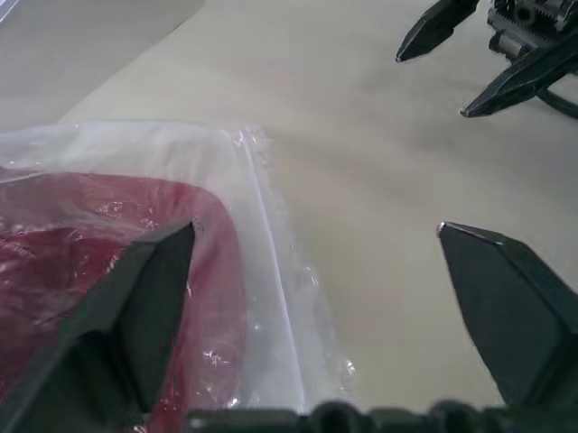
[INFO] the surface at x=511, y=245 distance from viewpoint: 77 mm
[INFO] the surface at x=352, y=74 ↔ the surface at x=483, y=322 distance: 247 mm
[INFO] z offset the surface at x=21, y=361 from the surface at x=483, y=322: 46 mm
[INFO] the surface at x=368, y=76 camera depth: 285 mm
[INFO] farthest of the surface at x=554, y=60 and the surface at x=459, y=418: the surface at x=554, y=60
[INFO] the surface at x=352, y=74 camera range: 284 mm
